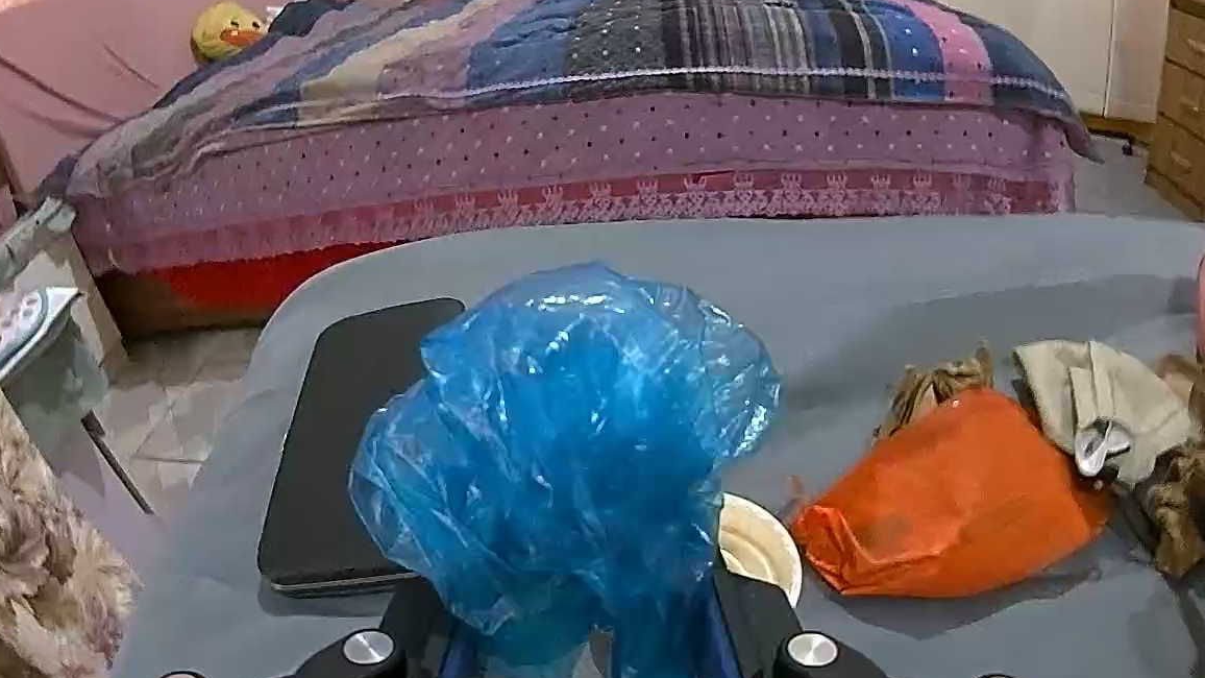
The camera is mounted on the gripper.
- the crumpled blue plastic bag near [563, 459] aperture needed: 5.2 centimetres
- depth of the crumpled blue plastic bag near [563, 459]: 8.0 centimetres
